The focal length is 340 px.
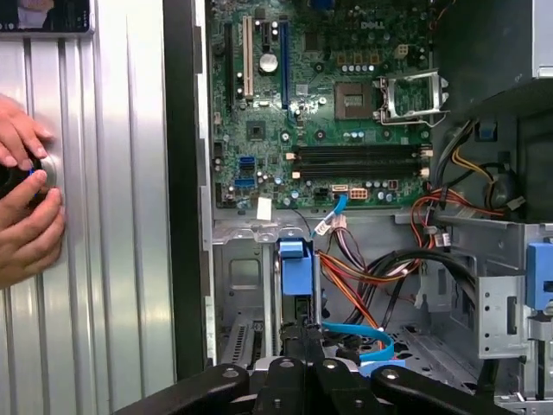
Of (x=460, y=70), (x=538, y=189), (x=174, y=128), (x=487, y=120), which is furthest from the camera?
(x=487, y=120)

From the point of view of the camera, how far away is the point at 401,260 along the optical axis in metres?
0.344

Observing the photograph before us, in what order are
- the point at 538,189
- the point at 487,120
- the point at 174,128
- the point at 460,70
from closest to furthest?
the point at 174,128 < the point at 460,70 < the point at 538,189 < the point at 487,120

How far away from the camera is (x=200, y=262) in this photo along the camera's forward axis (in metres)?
0.230

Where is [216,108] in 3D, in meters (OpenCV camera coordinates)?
(-0.066, -0.114, 0.377)

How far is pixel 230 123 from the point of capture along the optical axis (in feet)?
1.240

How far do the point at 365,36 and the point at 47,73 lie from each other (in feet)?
1.197

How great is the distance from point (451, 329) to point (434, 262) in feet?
0.243

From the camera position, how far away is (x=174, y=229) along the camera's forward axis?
0.227 metres

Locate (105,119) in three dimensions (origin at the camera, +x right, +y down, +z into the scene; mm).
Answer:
(-198, -107, 395)

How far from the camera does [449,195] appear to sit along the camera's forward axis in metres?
0.349

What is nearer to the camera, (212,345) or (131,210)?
(212,345)

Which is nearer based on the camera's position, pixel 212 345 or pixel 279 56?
pixel 212 345

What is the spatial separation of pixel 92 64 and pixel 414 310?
0.474 metres

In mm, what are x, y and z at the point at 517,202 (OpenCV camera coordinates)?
(271, -10, 381)

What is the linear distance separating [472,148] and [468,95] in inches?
3.64

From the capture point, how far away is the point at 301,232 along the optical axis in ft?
0.804

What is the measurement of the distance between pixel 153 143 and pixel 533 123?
0.424m

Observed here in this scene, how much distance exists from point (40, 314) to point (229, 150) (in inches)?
11.75

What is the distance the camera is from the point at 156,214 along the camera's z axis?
0.399m

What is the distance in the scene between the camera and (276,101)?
0.378 meters

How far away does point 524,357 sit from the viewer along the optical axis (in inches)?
9.72

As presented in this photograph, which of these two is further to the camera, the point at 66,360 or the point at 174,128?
the point at 66,360
